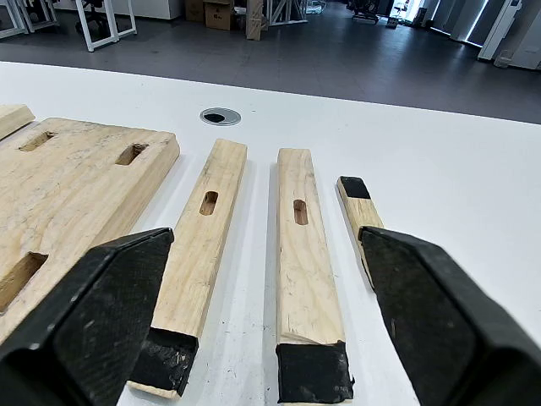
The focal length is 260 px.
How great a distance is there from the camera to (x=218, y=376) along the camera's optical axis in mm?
140

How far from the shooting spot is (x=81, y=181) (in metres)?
0.203

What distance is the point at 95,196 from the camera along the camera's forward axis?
0.192 m

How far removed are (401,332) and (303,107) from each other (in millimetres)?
413

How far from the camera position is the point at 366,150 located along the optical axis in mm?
343

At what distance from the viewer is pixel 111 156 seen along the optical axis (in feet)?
0.760

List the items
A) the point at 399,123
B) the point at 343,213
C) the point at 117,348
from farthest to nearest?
the point at 399,123 > the point at 343,213 > the point at 117,348

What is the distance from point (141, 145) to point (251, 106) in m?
0.212

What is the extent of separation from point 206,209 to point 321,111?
12.01 inches

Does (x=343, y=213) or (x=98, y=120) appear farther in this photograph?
(x=98, y=120)

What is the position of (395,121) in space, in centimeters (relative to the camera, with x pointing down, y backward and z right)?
(-15.7, -42.0, 20.7)

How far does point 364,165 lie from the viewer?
1.037 feet

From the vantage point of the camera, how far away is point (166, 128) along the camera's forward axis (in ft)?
1.091

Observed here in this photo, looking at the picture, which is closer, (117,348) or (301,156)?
(117,348)

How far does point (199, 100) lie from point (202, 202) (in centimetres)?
27.0

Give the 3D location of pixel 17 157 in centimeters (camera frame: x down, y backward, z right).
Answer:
(-5.1, -21.6, -21.4)

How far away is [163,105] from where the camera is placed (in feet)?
1.250

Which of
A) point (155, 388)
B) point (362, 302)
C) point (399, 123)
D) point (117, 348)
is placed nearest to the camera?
point (117, 348)

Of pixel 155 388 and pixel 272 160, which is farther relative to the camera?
pixel 272 160

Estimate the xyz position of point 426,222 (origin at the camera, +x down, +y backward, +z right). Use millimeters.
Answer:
(5, -250, 153)

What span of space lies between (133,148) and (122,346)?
0.749 ft

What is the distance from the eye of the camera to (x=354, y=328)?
0.546 ft

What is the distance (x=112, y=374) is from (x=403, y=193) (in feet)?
0.964
